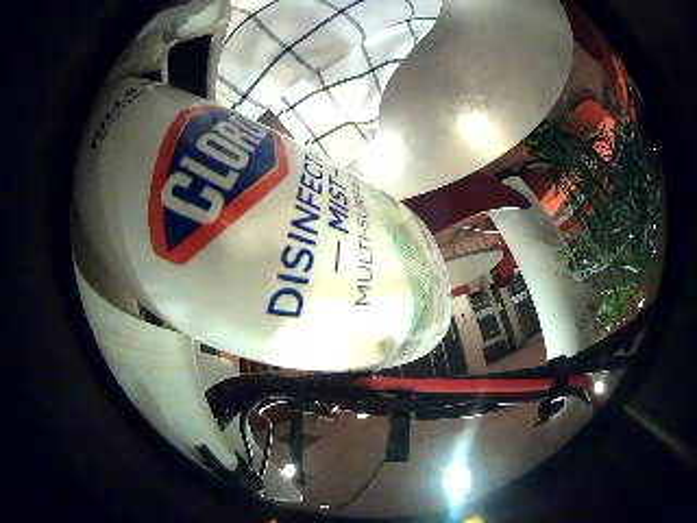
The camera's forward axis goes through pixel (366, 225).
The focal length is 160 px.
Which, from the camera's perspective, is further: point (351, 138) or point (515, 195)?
point (515, 195)

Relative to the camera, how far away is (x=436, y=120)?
0.212 m

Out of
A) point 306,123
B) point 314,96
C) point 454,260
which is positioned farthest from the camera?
point 454,260

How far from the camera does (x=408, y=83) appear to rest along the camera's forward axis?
168 millimetres

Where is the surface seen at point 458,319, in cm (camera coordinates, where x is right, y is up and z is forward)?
(164.5, -186.7, 255.2)

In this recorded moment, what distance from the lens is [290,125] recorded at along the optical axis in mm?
190

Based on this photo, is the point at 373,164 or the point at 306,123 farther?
the point at 373,164

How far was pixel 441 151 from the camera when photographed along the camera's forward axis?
255 millimetres

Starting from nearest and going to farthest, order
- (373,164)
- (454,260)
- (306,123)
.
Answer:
(306,123) → (373,164) → (454,260)

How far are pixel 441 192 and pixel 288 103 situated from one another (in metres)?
0.499

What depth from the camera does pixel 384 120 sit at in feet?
0.672

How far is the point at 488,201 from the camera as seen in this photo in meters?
0.422

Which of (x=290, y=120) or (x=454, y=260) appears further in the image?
(x=454, y=260)

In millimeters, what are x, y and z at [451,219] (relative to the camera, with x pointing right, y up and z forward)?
(230, 2, 437)

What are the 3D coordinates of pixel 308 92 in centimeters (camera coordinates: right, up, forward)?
(-7.4, 14.9, 15.6)

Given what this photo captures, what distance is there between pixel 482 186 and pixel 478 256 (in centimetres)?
39.8

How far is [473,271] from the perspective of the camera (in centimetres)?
92.5

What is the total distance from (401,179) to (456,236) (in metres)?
2.443

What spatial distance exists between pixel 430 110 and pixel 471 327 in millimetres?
3479

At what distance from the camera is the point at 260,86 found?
13.9 centimetres

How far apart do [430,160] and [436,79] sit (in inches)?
5.19

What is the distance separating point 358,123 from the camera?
200mm

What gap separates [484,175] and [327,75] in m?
0.608
